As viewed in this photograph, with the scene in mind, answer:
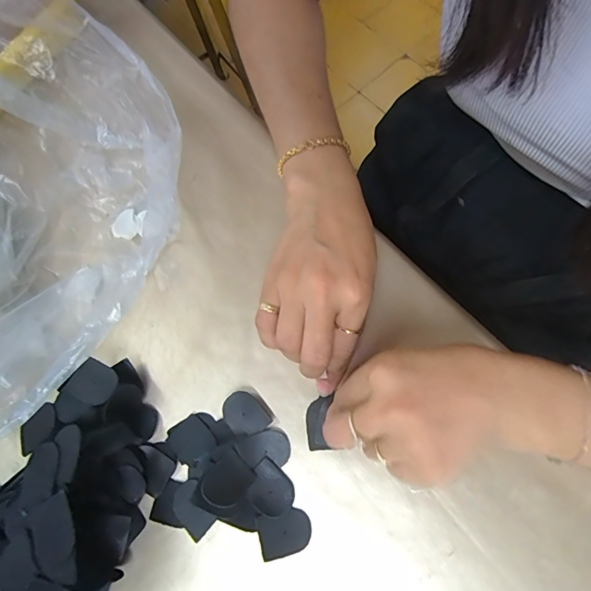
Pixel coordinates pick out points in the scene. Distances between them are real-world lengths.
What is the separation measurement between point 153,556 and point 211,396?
11.0cm

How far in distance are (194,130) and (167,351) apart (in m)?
0.20

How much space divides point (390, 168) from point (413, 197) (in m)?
0.06

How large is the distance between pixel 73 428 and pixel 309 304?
168 mm

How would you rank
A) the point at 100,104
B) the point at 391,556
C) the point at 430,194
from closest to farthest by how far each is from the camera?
1. the point at 391,556
2. the point at 100,104
3. the point at 430,194

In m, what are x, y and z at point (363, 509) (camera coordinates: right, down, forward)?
(0.046, 0.144, 0.271)

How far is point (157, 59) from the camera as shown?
40.8cm

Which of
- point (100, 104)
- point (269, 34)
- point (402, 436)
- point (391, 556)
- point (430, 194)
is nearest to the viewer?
point (402, 436)

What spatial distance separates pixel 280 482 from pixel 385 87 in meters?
1.29

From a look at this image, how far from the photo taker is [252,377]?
0.30m

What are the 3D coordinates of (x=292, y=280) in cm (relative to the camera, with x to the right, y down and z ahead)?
(-0.2, -0.9, 25.9)

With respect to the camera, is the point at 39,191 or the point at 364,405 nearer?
the point at 364,405

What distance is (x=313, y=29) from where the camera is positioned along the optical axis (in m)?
0.31

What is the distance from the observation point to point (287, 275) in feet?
0.86

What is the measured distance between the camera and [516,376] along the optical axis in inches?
8.67

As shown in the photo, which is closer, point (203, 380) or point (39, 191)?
point (203, 380)

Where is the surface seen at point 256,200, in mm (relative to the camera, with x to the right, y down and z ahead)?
(-33, -81, 341)

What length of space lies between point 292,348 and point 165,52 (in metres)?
0.34

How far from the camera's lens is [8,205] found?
12.64 inches

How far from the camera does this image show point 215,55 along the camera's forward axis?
1.19m

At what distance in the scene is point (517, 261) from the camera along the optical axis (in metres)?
0.38

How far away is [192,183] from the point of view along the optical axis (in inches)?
13.82

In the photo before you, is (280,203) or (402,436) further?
(280,203)
